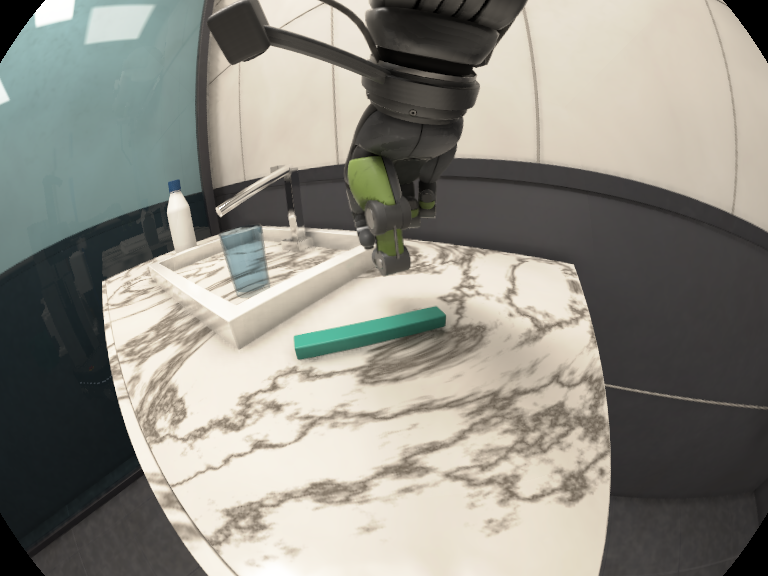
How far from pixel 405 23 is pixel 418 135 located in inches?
2.52

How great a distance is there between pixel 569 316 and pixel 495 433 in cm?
19.8

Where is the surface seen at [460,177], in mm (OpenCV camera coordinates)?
(157, -227, 505)

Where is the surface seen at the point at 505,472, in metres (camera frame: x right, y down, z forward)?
(0.072, 0.109, 0.120)

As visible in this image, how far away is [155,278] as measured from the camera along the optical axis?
1.419 ft

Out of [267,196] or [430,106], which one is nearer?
[430,106]

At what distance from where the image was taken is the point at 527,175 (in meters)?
0.428

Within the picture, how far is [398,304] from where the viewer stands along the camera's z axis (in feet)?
1.044

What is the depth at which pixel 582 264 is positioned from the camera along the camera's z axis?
0.433 meters

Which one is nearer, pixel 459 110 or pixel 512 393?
pixel 459 110

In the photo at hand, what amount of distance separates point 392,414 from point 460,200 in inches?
18.53

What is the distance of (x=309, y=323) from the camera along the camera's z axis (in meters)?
0.287

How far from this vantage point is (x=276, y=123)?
692mm

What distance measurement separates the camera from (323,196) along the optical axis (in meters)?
0.709

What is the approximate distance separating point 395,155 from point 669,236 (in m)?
0.569

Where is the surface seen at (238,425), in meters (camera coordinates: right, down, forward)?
(-0.106, 0.100, 0.158)

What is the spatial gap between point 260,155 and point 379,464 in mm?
956

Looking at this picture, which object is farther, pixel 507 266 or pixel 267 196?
pixel 267 196

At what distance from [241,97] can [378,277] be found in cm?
93.4

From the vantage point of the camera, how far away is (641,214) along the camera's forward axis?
1.072 ft

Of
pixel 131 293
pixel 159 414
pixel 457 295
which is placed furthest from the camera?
pixel 131 293

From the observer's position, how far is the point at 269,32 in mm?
61

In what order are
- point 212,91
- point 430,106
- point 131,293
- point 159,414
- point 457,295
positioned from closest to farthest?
point 430,106 → point 159,414 → point 457,295 → point 131,293 → point 212,91
